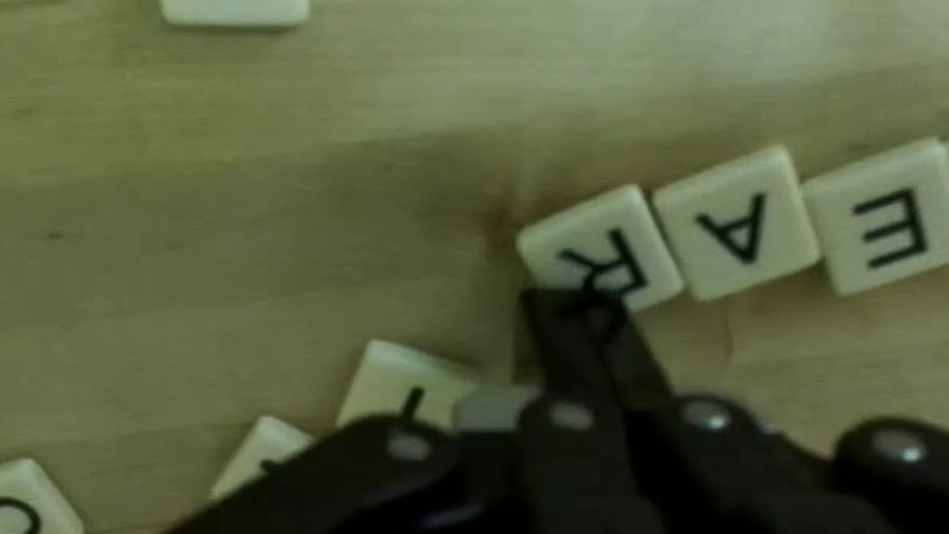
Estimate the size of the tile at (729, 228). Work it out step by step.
Real span ~ 1.9 cm
Edges: (672, 249), (803, 202)
Span in the image = sqrt((803 - 672)**2 + (249 - 202)**2) = 139 px
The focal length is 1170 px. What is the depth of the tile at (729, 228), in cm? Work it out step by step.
Distance from the camera = focal length * real span / span in the image = 1170 * 1.9 / 139 = 16.0 cm
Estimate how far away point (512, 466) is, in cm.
12.5
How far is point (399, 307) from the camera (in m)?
0.176
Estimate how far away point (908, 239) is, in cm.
16.2
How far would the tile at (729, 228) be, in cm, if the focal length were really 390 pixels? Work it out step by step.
Distance from the camera = focal length * real span / span in the image = 390 * 1.9 / 139 = 5.3 cm
